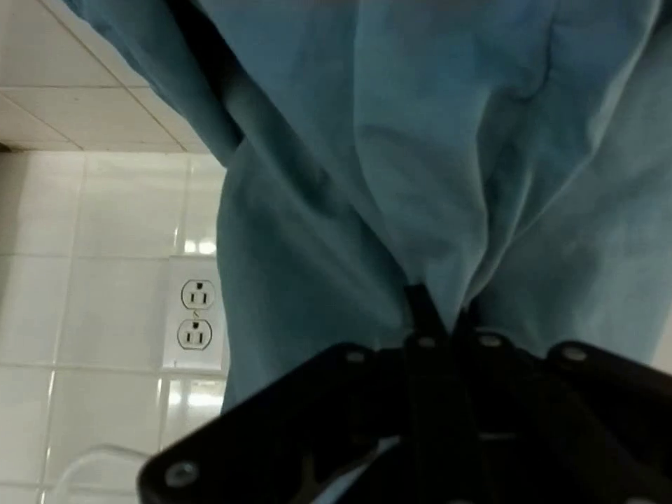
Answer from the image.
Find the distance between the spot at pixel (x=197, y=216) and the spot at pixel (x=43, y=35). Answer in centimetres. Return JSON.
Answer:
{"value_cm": 21}
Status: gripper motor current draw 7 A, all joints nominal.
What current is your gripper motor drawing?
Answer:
My gripper motor is drawing 7 A.
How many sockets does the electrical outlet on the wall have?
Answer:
Two sockets
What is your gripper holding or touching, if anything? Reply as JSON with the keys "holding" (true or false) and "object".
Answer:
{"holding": true, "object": "blue-teal cloth"}
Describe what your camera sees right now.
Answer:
A black gripper is pinching a hanging blue-teal cloth in front of a white tiled wall with an electrical outlet.
